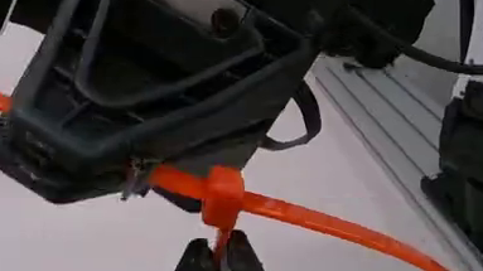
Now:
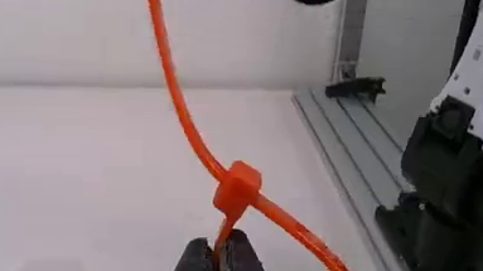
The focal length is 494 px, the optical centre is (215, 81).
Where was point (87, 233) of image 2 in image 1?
[161, 266]
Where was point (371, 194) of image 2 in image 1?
[411, 163]
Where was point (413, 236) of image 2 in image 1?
[460, 199]
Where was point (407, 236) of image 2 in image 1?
[455, 200]
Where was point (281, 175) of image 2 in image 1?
[323, 162]
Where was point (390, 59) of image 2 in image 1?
hidden
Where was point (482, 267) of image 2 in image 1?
out of view
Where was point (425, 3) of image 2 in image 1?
out of view
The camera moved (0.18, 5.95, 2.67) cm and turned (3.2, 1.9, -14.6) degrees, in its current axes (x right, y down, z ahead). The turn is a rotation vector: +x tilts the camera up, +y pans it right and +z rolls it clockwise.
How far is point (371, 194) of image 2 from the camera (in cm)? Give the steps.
Match in image 1: (411, 163)
Lens distortion: small
Corrected for the turn = (411, 163) rotated by (-3.2, -1.9, 14.6) degrees = (365, 235)
Disparity in y = 235 - 194 = 41 px
Pixels from centre = 235 - 81 = 154 px
Depth = (focal length * move down - pixels from centre * move ahead) / disparity = (494 * 5.95 - 154 * 2.67) / 41 = (2939.3 - 411.18) / 41 = 2528.12 / 41 = 61.7 cm
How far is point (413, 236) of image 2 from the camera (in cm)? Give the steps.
Match in image 1: (460, 199)
Lens distortion: small
Corrected for the turn = (460, 199) rotated by (-3.2, -1.9, 14.6) degrees = (403, 283)
Disparity in y = 283 - 236 = 47 px
Pixels from centre = 283 - 81 = 202 px
Depth = (focal length * move down - pixels from centre * move ahead) / disparity = (494 * 5.95 - 202 * 2.67) / 47 = (2939.3 - 539.34) / 47 = 2399.96 / 47 = 51.1 cm
